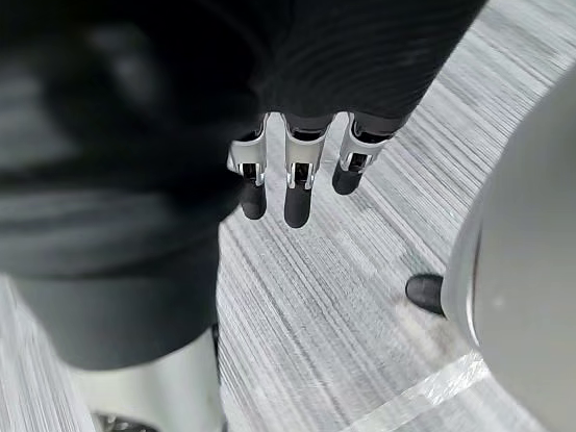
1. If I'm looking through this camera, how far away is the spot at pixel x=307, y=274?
Approx. 60.0cm
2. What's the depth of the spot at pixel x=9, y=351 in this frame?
Approx. 95.8cm
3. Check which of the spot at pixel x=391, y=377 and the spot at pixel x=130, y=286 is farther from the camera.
The spot at pixel x=391, y=377
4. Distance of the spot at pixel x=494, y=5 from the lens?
Approx. 60.6cm
